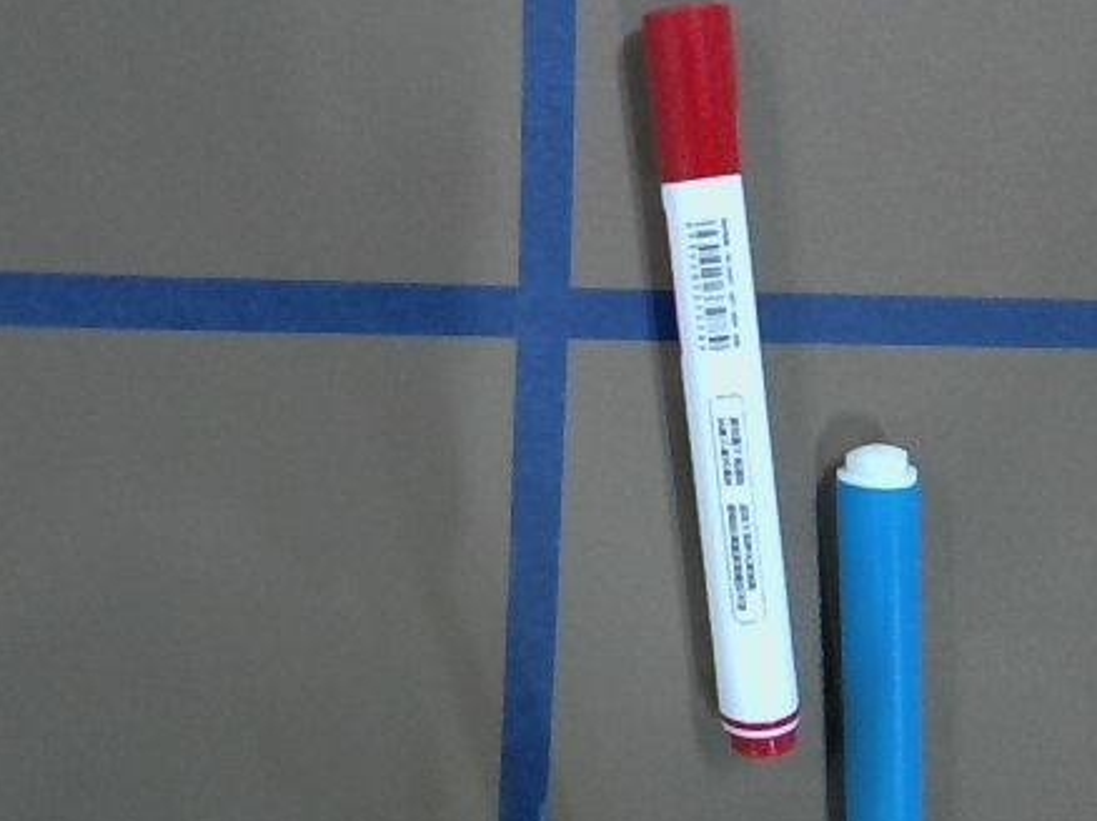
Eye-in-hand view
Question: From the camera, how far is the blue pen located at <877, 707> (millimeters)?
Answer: 227 millimeters

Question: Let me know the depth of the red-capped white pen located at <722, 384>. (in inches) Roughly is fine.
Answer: 8 inches

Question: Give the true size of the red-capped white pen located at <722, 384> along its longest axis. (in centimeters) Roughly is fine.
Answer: 14 centimeters

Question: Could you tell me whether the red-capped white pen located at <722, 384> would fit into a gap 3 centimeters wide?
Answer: Yes

